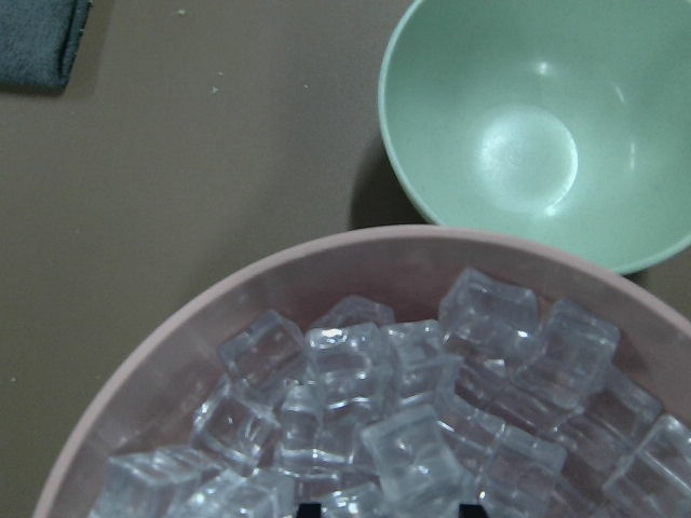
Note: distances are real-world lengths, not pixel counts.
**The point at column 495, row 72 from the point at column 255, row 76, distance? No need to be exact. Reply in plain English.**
The distance is about 12 cm.

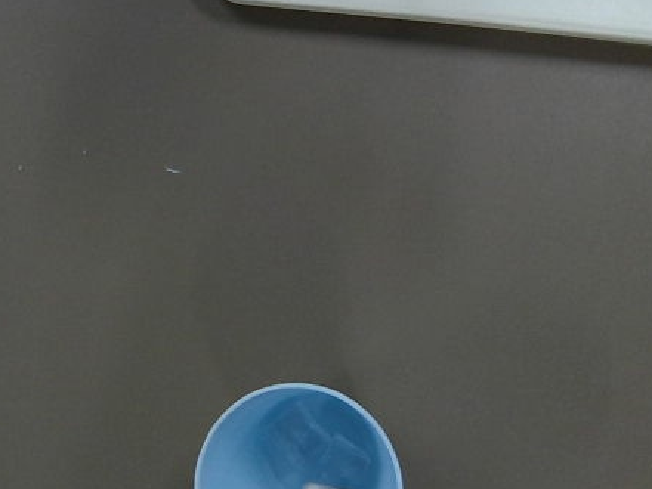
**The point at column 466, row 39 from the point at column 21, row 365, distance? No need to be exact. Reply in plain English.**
The distance is about 29 cm.

